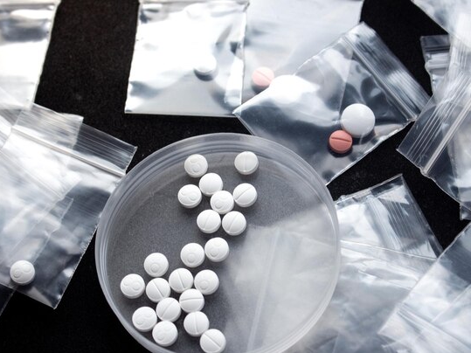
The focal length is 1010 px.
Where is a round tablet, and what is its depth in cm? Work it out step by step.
Location: (357, 120)
Edge pixels: (342, 111), (372, 129)
Size in pixels = sqrt((372 - 342)**2 + (129 - 111)**2) = 35 px
Real size ~ 1.2 cm
Depth = focal length * real size / size in pixels = 1010 * 1.2 / 35 = 34.6 cm
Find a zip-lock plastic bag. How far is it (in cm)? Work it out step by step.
Location: (332, 93)
Edge pixels: (253, 134), (407, 72)
Size in pixels = sqrt((407 - 253)**2 + (134 - 72)**2) = 166 px
Real size ~ 5.7 cm
Depth = focal length * real size / size in pixels = 1010 * 5.7 / 166 = 34.7 cm
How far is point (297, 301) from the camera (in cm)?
32.1
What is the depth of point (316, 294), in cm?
32.1
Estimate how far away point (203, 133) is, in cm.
34.7
